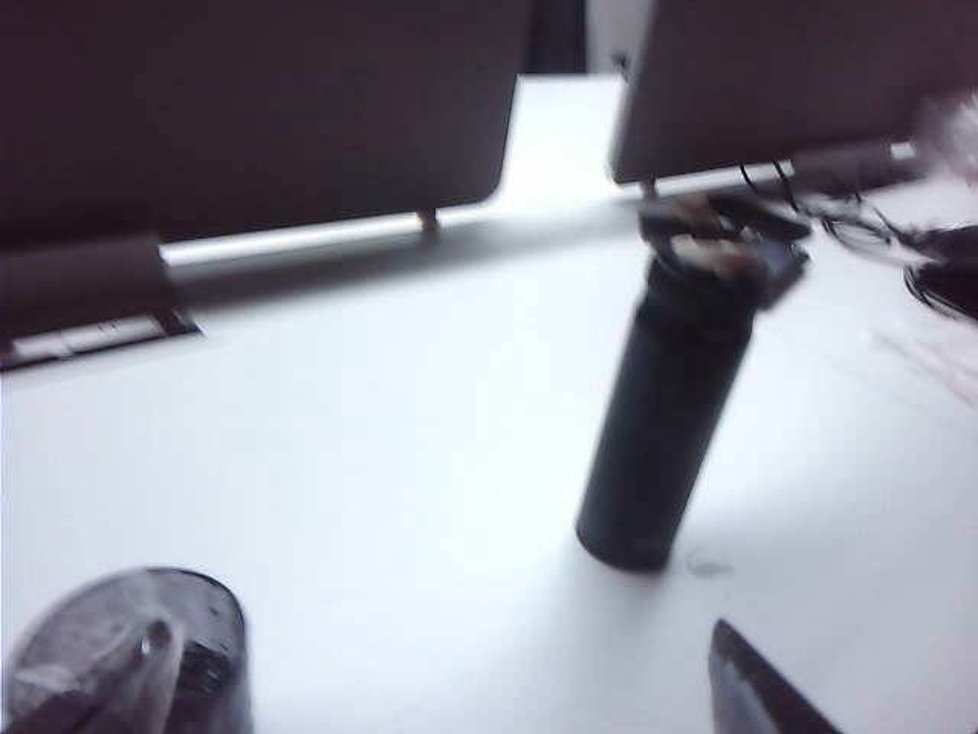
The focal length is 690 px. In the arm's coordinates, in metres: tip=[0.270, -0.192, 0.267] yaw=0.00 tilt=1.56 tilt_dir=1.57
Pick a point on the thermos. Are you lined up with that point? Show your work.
Thermos: pixel (668, 424)
Spot straight below the gripper: below the image
Error right in the image ≈ 0.109 m
Error up in the image ≈ 0.254 m
Image right, in the arm's axes = (cos(yaw), sin(yaw)) = (cos(0.00), sin(0.00)) = (1.000, 0.000)
Image up, in the arm's axes = (-sin(yaw), cos(yaw)) = (0.000, 1.000)
Move = error right × image right + error up × image up = 0.109 × (1.000, 0.000) + 0.254 × (0.000, 1.000) = (0.109, 0.254) m
Goal = tip + move = (0.270, -0.192) + (0.109, 0.254) = (0.379, 0.062) m
Length of the move = √(0.109² + 0.254²) = 0.276 m
Lined up (within 0.02 m)? 0.276 ≥ 0.02, so no
